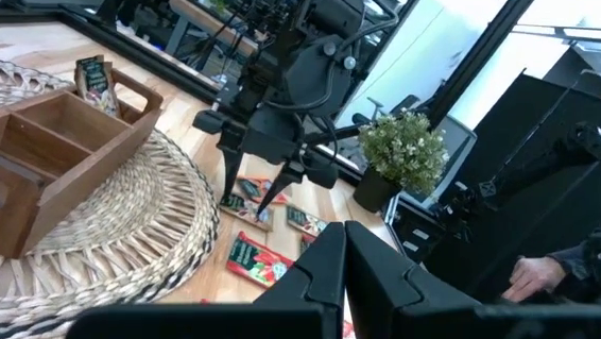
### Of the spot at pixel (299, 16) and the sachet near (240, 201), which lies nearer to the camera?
The spot at pixel (299, 16)

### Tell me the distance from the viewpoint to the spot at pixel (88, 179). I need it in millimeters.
302mm

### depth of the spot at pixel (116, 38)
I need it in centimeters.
70.0cm

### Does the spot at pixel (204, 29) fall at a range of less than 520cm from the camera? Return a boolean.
True

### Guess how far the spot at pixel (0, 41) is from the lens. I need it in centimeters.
47.1cm

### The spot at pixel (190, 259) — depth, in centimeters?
32.4cm

